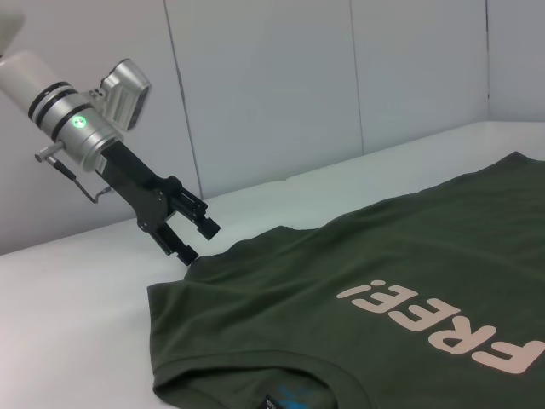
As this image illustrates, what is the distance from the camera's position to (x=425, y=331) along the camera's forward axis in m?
0.396

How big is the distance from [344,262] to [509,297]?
16.9 cm

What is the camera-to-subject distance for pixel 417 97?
117.6 cm

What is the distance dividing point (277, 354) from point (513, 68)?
1.066 meters

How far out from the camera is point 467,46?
3.994 feet

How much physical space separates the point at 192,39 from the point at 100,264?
0.440 meters

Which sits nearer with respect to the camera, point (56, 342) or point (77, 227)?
point (56, 342)

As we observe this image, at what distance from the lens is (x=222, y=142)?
3.162 feet

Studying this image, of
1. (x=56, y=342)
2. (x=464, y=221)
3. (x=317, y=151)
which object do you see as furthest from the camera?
(x=317, y=151)

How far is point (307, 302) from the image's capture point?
1.530ft

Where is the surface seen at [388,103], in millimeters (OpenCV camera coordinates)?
(245, -226, 1139)

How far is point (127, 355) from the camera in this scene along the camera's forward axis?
0.438 meters

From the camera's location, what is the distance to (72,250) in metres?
0.748

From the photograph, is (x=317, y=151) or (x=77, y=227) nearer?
(x=77, y=227)

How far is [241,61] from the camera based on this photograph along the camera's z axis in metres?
0.953

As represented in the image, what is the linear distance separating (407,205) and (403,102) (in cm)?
52.0

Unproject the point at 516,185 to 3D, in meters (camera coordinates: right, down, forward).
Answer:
(0.333, -0.029, 0.727)
